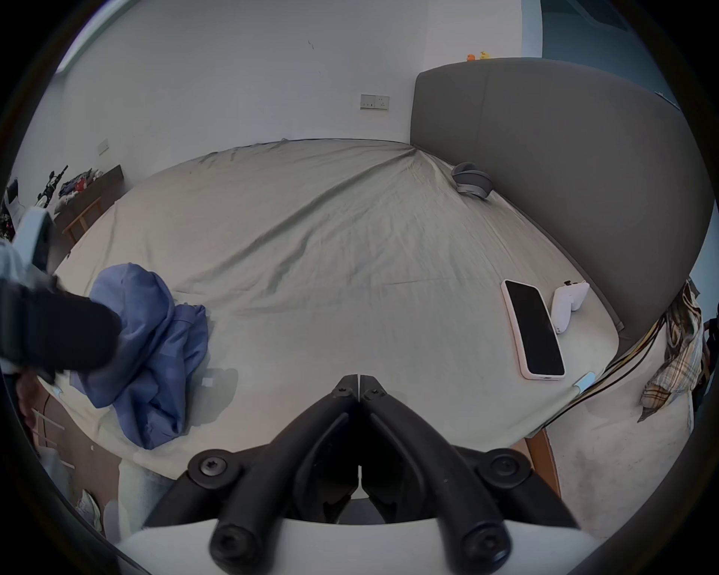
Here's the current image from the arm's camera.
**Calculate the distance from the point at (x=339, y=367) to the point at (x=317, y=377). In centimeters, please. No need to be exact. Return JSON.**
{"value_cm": 2}

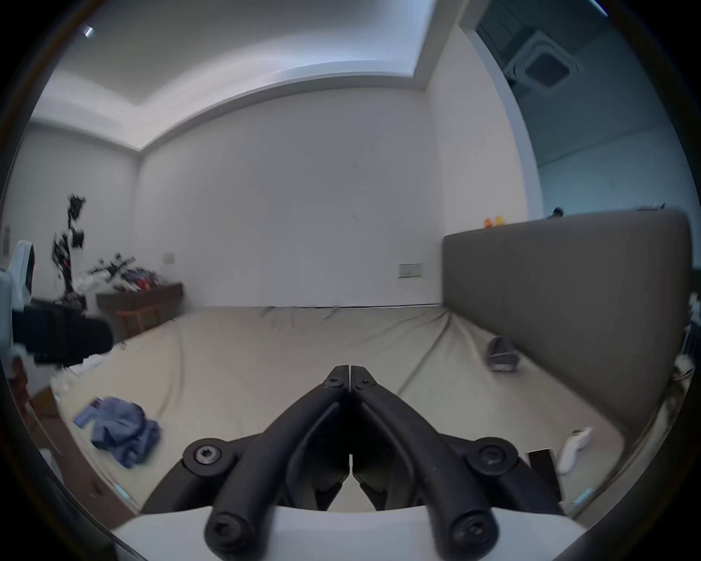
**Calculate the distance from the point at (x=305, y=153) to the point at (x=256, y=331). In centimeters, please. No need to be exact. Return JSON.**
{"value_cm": 134}

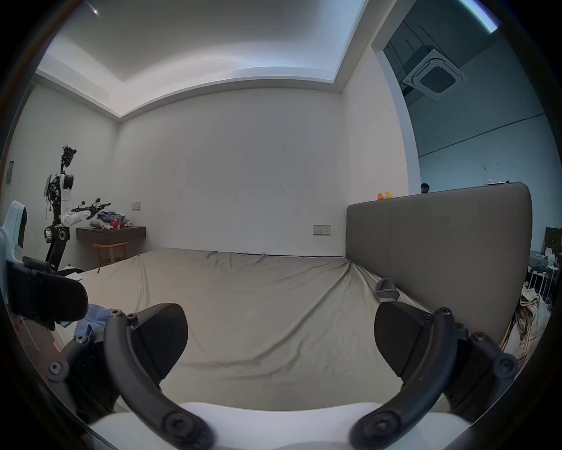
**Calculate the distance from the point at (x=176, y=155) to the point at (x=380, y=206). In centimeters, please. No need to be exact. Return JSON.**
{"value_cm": 203}

